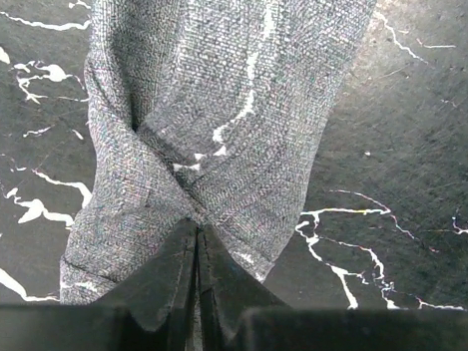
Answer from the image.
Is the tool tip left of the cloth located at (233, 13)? yep
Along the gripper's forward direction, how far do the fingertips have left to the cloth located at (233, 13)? Approx. 3.3 cm.
